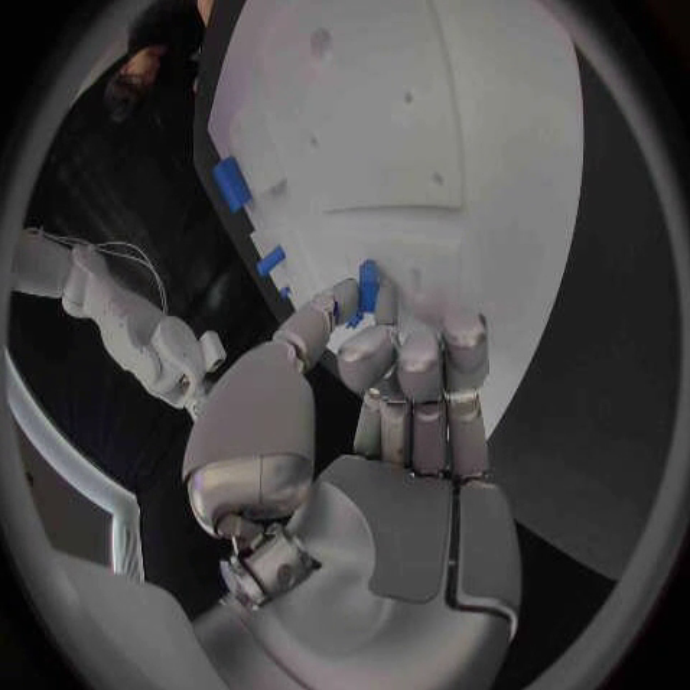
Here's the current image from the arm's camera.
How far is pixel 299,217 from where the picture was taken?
17.8 centimeters
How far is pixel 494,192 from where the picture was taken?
6.1 centimeters
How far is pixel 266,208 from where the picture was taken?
21.9 centimeters
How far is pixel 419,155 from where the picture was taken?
7.1 centimeters
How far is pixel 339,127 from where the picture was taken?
8.6 centimeters
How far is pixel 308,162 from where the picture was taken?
12.1 centimeters
